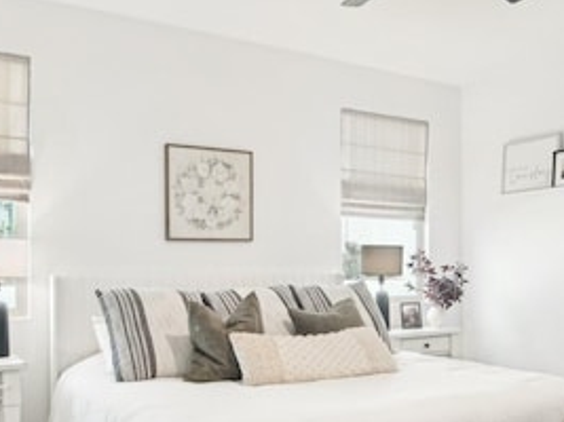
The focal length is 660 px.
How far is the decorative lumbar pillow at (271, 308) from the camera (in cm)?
362.7
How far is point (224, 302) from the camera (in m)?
3.727
